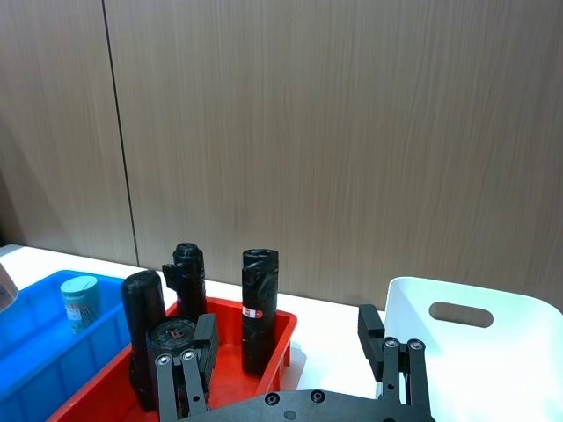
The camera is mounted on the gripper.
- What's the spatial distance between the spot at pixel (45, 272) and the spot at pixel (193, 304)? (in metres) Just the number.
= 0.463
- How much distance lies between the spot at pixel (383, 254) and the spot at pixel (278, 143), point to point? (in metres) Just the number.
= 0.256
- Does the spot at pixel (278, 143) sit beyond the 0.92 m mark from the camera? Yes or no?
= no
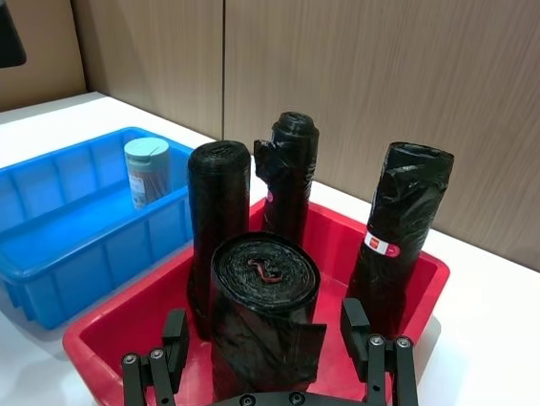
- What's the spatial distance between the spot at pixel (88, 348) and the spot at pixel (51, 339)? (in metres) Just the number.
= 0.109
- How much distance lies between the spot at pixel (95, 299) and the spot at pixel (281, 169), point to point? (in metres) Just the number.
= 0.202
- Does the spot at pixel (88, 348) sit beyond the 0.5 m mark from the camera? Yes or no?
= no
